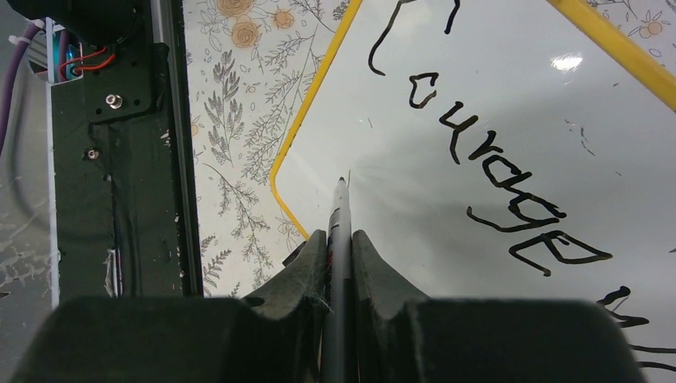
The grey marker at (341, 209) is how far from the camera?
156 millimeters
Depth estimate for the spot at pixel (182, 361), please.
30 millimeters
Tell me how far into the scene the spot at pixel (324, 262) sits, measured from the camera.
116 millimeters
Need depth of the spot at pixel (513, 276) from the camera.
161 millimeters
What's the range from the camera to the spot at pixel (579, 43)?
111 millimeters
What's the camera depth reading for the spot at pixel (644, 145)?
111 millimeters
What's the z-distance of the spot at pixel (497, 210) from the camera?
154 millimeters
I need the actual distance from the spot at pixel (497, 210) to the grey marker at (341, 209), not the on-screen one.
70 millimeters
